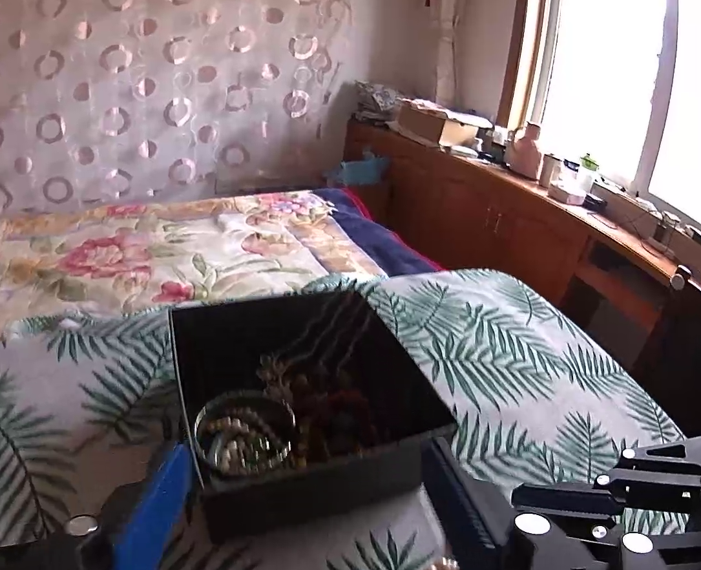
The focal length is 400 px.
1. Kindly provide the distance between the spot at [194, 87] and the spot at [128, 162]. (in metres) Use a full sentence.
The segment joining the spot at [194, 87] and the spot at [128, 162] has a length of 0.490 m.
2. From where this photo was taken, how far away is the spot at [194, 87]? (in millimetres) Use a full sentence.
The z-distance from the camera to the spot at [194, 87] is 1675 mm.
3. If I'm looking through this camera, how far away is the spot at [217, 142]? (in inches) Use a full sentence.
The spot at [217, 142] lies at roughly 74.0 in from the camera.
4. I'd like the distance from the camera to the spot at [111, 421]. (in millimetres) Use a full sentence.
The estimated depth of the spot at [111, 421] from the camera is 203 mm.
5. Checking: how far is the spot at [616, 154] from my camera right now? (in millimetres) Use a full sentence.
In camera coordinates, the spot at [616, 154] has a depth of 1431 mm.
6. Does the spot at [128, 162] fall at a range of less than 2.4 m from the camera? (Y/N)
Y
